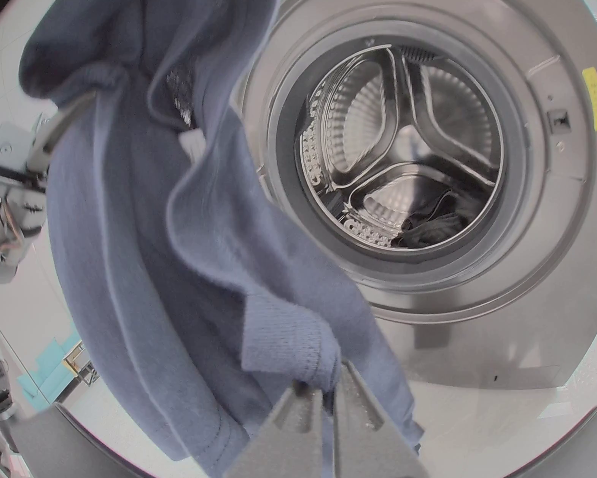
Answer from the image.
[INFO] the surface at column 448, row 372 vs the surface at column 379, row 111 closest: The surface at column 448, row 372.
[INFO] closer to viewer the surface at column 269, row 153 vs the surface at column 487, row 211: The surface at column 487, row 211.
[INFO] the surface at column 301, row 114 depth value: 26.1 centimetres.
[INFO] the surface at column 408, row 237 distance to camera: 27.5 centimetres.
